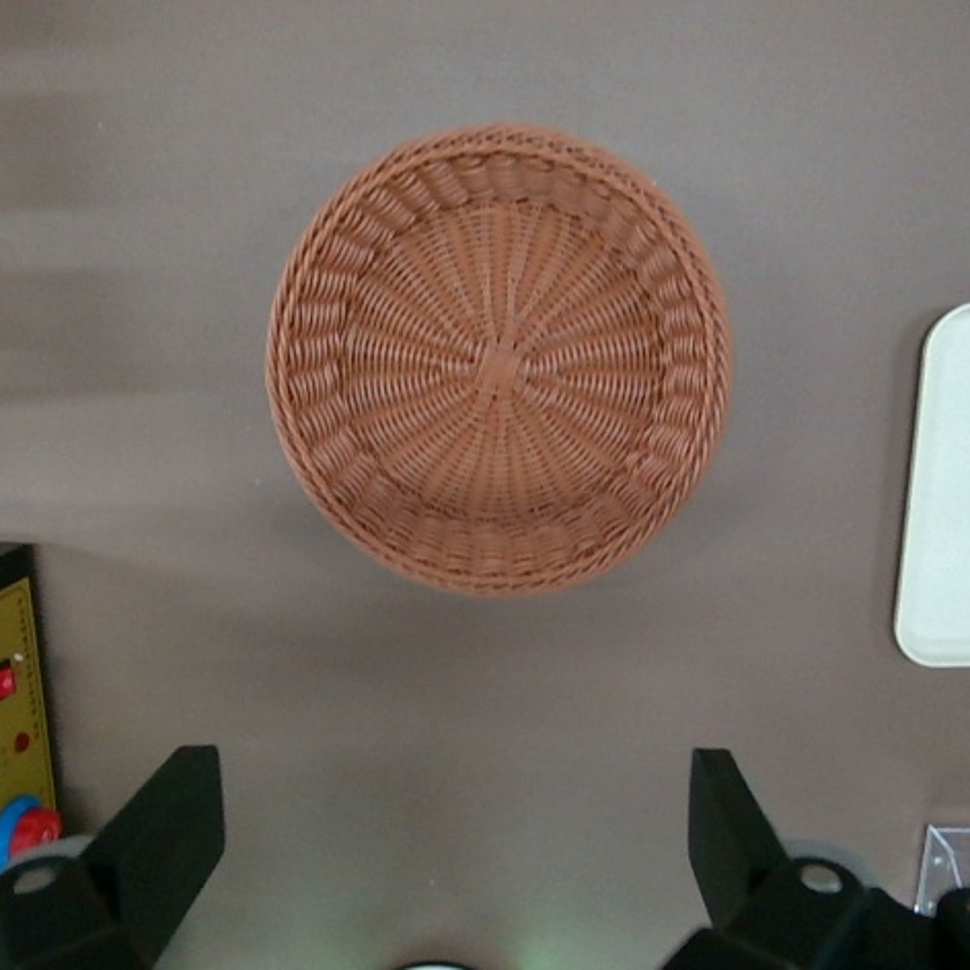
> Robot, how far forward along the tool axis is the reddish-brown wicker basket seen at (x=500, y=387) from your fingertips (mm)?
Looks like 396 mm.
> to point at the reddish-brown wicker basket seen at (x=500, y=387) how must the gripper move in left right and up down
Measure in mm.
That's 0 mm to the right and 67 mm up.
